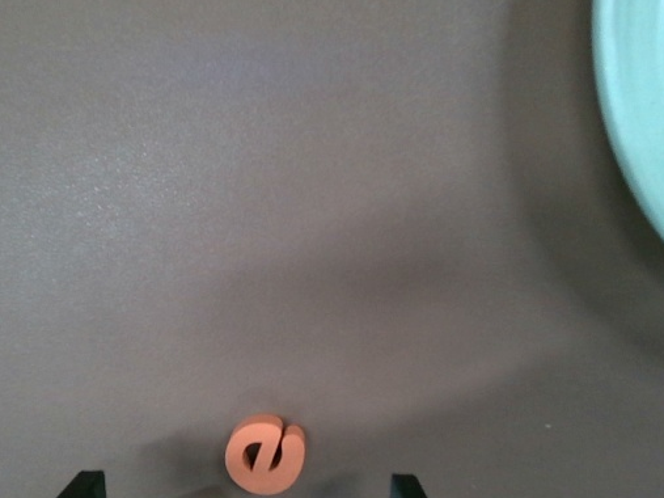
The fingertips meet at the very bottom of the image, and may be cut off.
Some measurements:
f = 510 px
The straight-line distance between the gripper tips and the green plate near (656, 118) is 0.162m.
